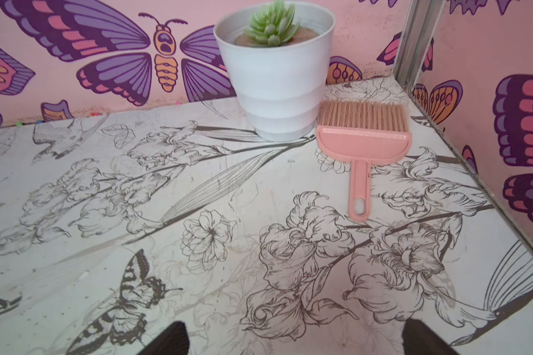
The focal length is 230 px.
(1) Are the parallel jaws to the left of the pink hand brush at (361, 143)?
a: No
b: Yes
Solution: b
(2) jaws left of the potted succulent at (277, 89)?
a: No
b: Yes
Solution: a
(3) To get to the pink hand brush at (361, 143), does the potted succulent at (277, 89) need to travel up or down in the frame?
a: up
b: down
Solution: b
